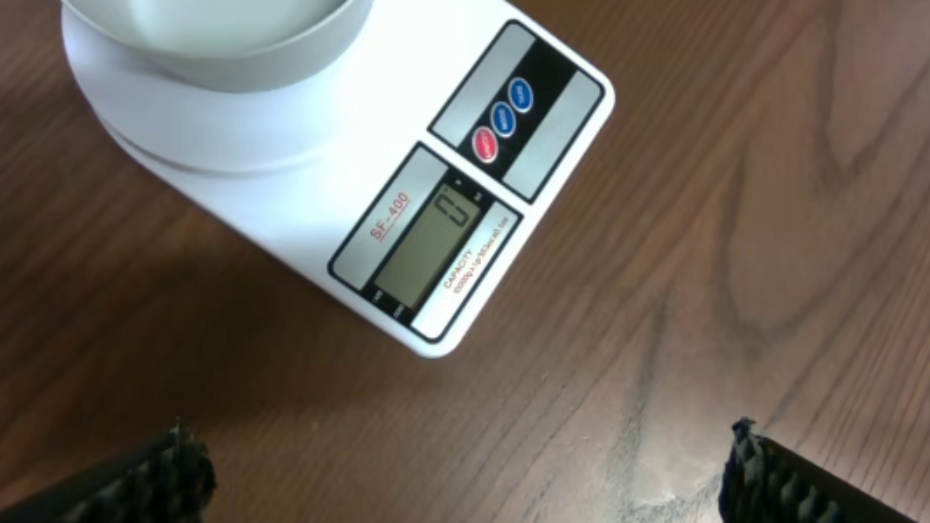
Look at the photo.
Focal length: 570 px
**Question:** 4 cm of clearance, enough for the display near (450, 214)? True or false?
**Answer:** true

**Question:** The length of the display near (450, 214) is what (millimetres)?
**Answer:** 52 mm

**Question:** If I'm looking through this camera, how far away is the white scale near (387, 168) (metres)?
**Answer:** 0.238 m

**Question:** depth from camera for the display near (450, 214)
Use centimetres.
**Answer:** 24.1 cm

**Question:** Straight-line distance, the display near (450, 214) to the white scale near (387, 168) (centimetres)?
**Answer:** 3.2 cm

